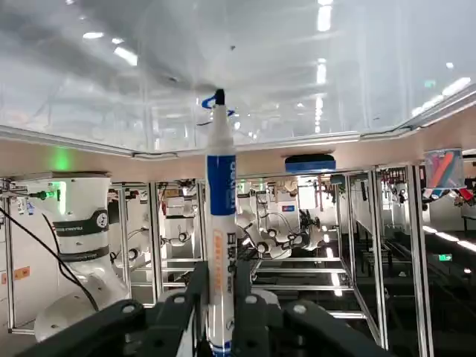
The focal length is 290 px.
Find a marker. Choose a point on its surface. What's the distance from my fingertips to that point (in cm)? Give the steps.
Where the fingertips would meet: at (224, 276), depth ≈ 15.6 cm
Marker: at (220, 159), depth ≈ 12.9 cm
Ahead = object depth − fingertip depth = 12.9 − 15.6 = -2.7 cm
Right of the fingertips ≈ 0.0 cm
Down from the fingertips ≈ -6.1 cm
Straight-line distance = √(ahead² + right² + down²) = √((-2.7)² + 0.0² + (-6.1)²) = 6.7 cm
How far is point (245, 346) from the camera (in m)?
0.077
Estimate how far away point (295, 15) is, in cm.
8.0
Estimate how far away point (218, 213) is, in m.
0.132
